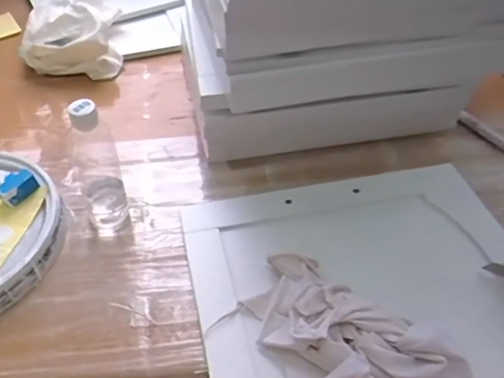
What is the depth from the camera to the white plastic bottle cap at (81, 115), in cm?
59.0
